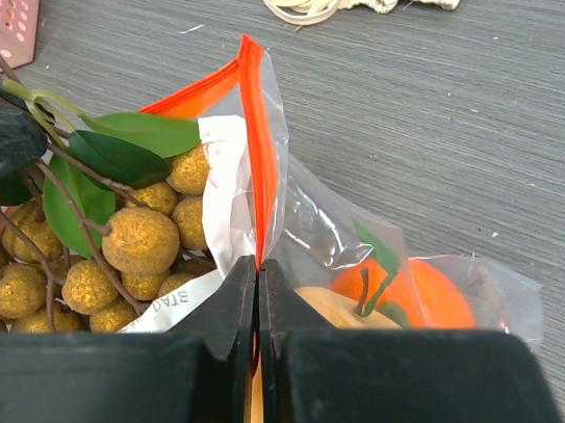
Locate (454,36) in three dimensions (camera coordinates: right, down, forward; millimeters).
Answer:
(131, -133, 317)

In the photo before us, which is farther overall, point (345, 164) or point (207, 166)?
point (345, 164)

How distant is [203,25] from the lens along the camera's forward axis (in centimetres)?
37.8

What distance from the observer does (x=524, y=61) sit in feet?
0.978

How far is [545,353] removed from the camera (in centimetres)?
23.3

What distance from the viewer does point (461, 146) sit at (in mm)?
286

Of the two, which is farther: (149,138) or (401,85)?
(401,85)

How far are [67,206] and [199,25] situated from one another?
294 millimetres

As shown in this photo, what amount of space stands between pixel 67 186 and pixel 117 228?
0.89 inches

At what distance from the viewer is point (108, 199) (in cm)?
14.9

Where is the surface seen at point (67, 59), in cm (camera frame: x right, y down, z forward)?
(-21.8, -15.4, 40.3)

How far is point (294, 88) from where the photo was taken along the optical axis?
1.087 ft

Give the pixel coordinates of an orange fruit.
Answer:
[425,291]

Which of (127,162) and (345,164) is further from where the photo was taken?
(345,164)

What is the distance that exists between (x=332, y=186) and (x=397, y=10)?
16.2 centimetres

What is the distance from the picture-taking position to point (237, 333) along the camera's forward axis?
0.080m

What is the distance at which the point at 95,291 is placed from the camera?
148 mm

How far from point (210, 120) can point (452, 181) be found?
188 millimetres
